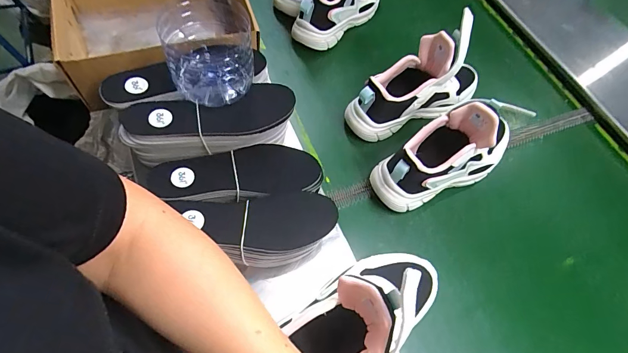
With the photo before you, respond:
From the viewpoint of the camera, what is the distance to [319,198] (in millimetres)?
439

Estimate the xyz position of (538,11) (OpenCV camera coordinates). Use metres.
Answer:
(0.511, -0.375, 0.798)

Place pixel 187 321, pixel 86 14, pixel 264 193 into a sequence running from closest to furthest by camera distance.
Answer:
pixel 187 321 < pixel 264 193 < pixel 86 14

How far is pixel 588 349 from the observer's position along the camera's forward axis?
1.564ft

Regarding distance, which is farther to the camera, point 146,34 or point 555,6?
point 555,6

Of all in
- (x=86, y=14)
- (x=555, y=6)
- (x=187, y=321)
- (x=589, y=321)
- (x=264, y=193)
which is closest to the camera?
(x=187, y=321)

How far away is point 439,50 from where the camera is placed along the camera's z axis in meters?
0.520

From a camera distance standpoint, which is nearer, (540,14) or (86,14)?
(86,14)

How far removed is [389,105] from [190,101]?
0.285m

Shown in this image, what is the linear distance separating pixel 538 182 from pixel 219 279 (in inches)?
21.12

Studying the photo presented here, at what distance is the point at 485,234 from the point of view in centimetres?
53.5

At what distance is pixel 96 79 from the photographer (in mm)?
459

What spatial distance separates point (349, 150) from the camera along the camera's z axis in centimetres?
61.3

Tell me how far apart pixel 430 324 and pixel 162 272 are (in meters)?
0.350

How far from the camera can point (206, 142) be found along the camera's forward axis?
0.442 meters

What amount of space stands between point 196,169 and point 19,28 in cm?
146.8

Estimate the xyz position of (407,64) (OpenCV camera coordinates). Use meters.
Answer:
(0.146, -0.175, 0.548)

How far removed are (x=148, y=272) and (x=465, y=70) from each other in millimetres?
581

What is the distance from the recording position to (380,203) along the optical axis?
0.532 m

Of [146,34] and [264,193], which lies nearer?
[264,193]

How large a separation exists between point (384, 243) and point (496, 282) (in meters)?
0.169

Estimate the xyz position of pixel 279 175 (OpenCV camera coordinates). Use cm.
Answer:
(-4.4, -0.1, 45.1)

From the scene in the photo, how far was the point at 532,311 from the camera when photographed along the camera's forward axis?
48.9cm
